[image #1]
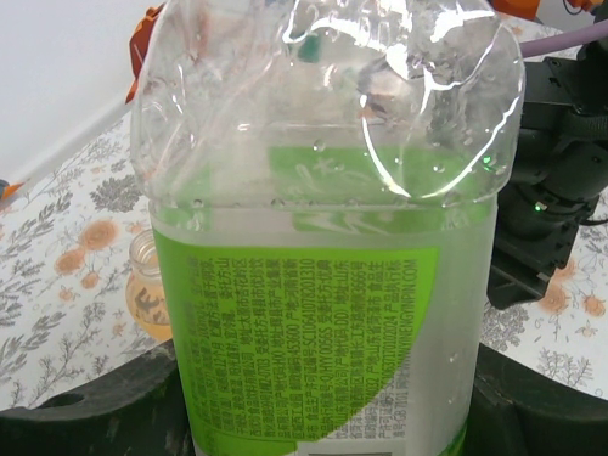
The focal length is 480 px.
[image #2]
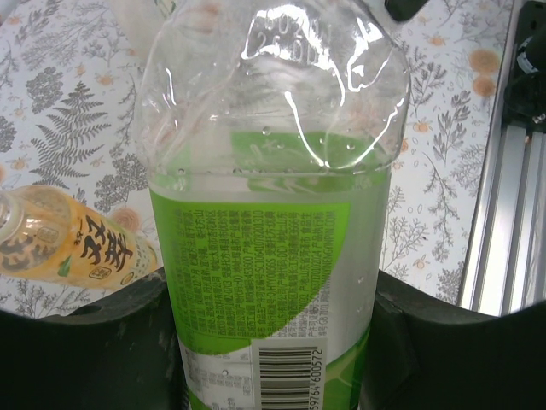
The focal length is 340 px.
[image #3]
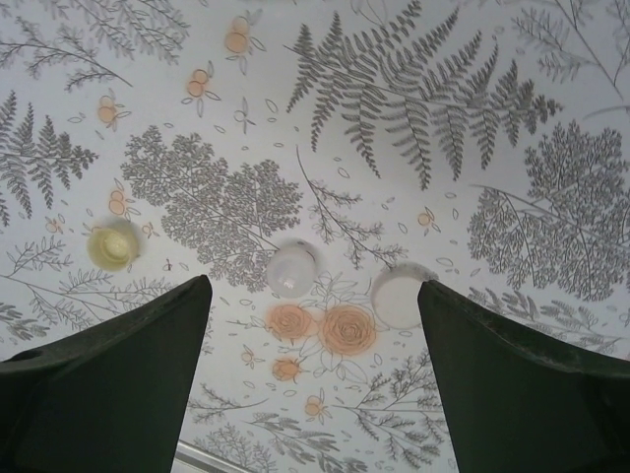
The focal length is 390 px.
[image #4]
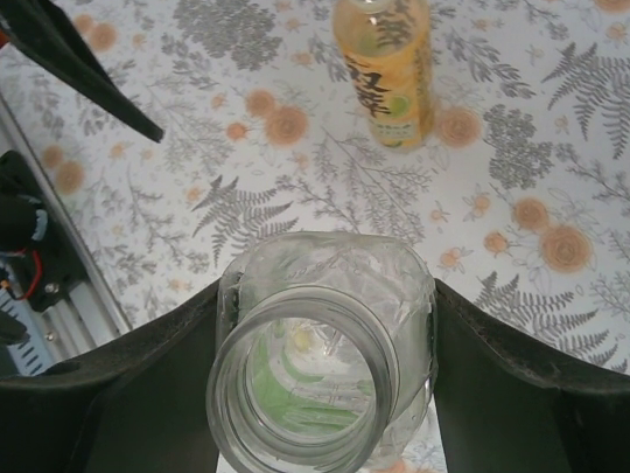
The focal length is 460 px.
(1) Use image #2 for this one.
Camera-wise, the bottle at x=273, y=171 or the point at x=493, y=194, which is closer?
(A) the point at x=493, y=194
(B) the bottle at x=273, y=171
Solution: (B) the bottle at x=273, y=171
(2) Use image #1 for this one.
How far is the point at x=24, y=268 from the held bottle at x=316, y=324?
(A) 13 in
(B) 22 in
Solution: (B) 22 in
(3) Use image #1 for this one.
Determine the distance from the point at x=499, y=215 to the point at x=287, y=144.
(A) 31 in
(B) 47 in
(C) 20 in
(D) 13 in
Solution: (D) 13 in
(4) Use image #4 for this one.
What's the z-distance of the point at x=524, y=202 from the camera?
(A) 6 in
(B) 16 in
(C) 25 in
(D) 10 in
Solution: (B) 16 in
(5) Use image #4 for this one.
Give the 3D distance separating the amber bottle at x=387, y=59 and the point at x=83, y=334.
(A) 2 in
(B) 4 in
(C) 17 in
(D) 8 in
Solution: (C) 17 in
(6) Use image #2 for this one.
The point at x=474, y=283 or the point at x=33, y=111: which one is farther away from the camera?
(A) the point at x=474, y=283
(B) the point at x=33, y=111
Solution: (B) the point at x=33, y=111
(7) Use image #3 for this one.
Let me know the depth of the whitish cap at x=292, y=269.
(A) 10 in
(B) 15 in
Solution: (A) 10 in
